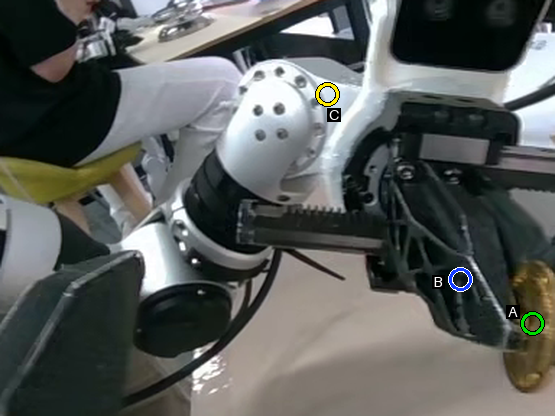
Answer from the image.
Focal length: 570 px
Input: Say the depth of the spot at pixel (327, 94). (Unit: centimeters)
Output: about 28.3 centimeters
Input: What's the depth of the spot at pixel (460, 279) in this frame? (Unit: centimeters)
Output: about 10.6 centimeters
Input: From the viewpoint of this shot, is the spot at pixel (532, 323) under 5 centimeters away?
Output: no
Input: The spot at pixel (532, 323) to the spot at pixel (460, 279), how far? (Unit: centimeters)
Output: about 1.7 centimeters
